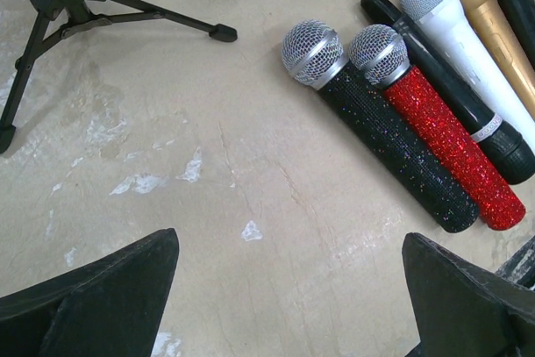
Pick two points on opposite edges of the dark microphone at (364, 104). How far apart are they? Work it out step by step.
Actual size ~ 23.5 cm
Edge pixels: (290, 30), (477, 218)
Apparent size = sqrt((477 - 290)**2 + (218 - 30)**2) = 265 px
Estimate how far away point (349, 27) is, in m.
0.359
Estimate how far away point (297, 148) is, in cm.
33.5
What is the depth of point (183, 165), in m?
0.303
